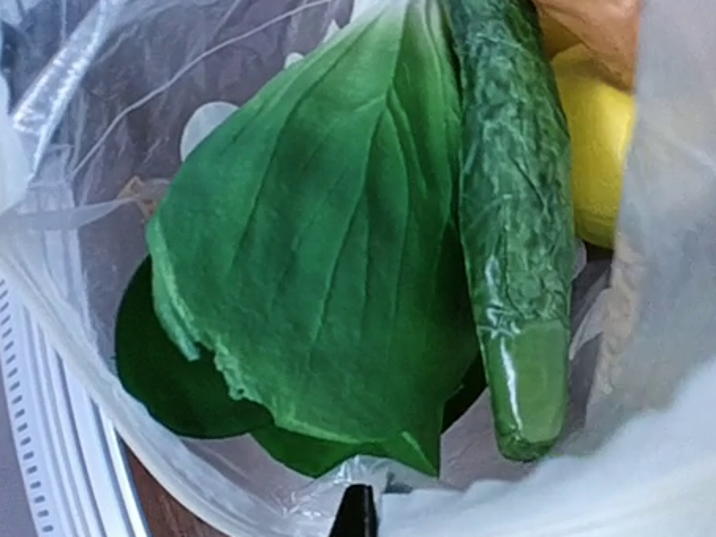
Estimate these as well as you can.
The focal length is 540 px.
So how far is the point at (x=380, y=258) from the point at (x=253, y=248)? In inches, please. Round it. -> Best guess: 1 in.
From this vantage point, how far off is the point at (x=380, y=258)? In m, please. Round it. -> I'd estimate 0.11 m.
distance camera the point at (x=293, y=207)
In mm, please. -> 110 mm or so.
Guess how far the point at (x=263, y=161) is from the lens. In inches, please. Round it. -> Looks like 4 in.
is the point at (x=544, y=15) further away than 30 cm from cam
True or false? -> false
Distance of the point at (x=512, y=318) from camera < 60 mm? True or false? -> false
